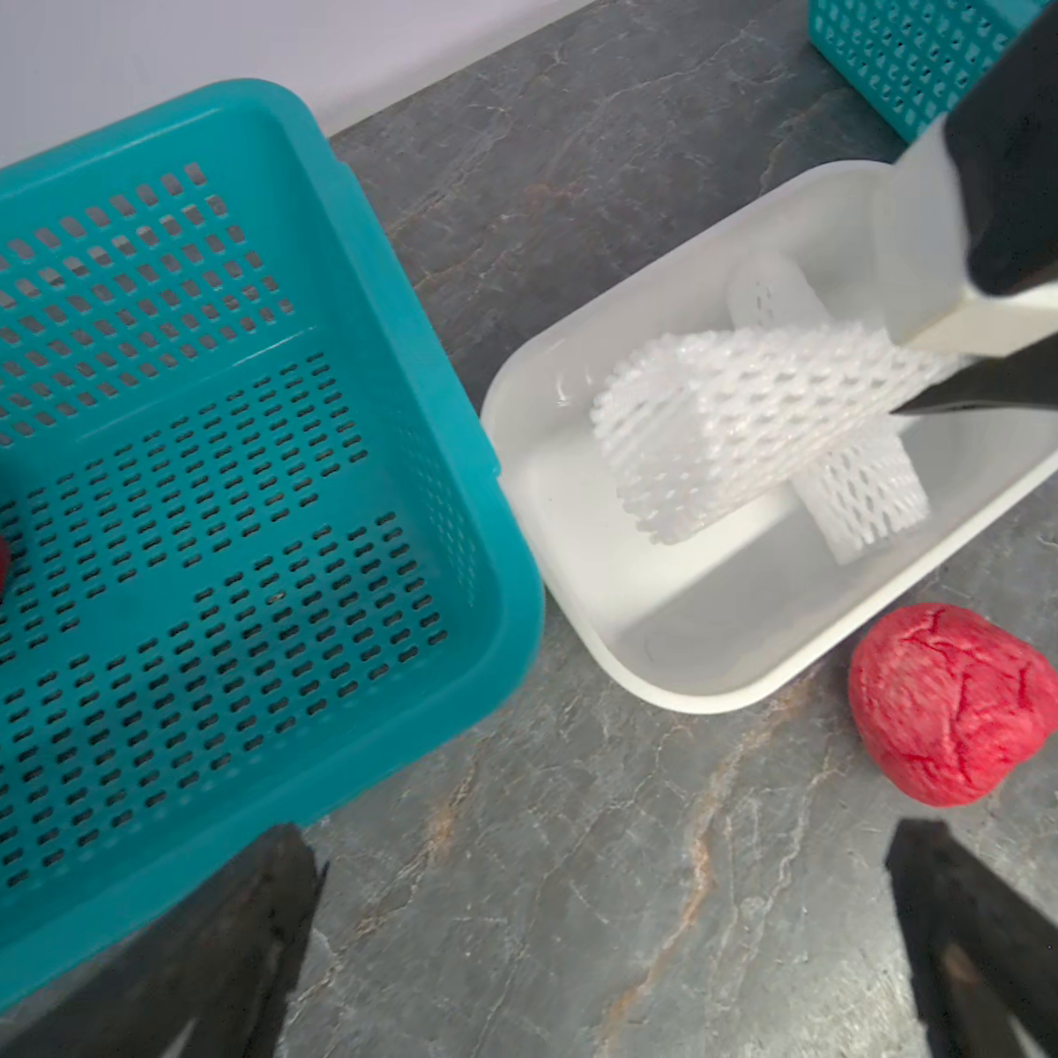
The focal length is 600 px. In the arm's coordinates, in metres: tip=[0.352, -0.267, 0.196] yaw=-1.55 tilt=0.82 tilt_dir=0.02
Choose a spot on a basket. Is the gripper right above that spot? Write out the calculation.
Basket: at (125, 343)
Spot straight below the gripper: (588, 792)
Offset right in the picture ≈ -0.224 m
Offset up in the picture ≈ 0.191 m
Picture right, in the arm's axes = (cos(yaw), sin(yaw)) = (cos(-1.55), sin(-1.55)) = (0.021, -1.000)
Picture up, in the arm's axes = (-sin(yaw), cos(yaw)) = (1.000, 0.021)
Move = offset right × picture right + offset up × picture up = -0.224 × (0.021, -1.000) + 0.191 × (1.000, 0.021) = (0.186, 0.228) m
New position = tip + move = (0.352, -0.267) + (0.186, 0.228) = (0.538, -0.039) m
Length of the move = √(0.186² + 0.228²) = 0.294 m
Lined up (within 0.02 m)? 0.294 ≥ 0.02, so no
